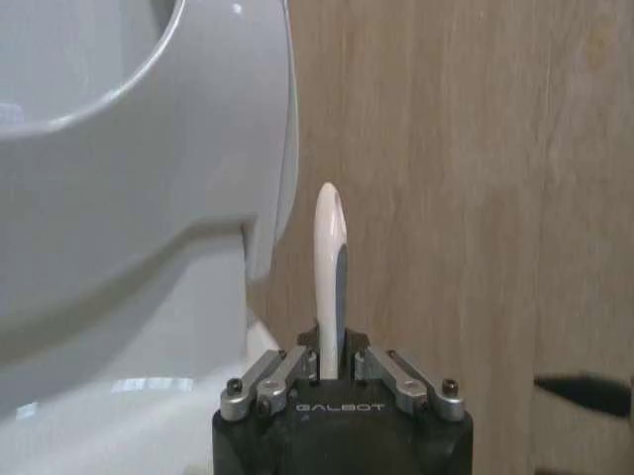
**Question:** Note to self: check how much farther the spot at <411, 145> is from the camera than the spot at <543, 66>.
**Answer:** 12.4 cm

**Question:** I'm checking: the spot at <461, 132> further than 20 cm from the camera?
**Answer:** yes

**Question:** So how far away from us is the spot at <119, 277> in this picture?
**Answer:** 19.4 cm

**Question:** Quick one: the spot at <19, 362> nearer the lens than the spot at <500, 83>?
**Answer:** yes

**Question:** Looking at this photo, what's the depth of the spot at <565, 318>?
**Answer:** 38.0 cm

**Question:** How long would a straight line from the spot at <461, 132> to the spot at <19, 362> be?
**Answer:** 47.3 cm

